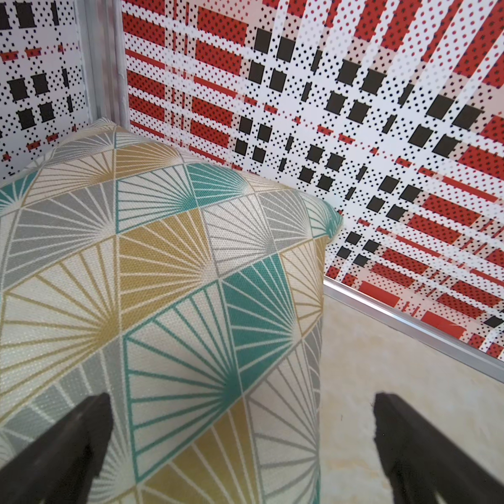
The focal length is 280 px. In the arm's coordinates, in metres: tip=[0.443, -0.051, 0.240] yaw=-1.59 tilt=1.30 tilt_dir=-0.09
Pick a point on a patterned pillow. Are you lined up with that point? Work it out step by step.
Patterned pillow: pixel (127, 275)
Going straight down, the gripper lands at: (201, 472)
Offset right in the image ~ -0.064 m
Offset up in the image ~ 0.095 m
Image right, in the arm's axes = (cos(yaw), sin(yaw)) = (cos(-1.59), sin(-1.59)) = (-0.019, -1.000)
Image up, in the arm's axes = (-sin(yaw), cos(yaw)) = (1.000, -0.019)
Move = offset right * image right + offset up * image up = -0.064 * (-0.019, -1.000) + 0.095 * (1.000, -0.019) = (0.096, 0.062) m
New position = tip + move = (0.443, -0.051) + (0.096, 0.062) = (0.539, 0.011) m
Distance to move = sqrt(0.096**2 + 0.062**2) = 0.114 m
Lined up (within 0.02 m)? 0.114 >= 0.02, so no
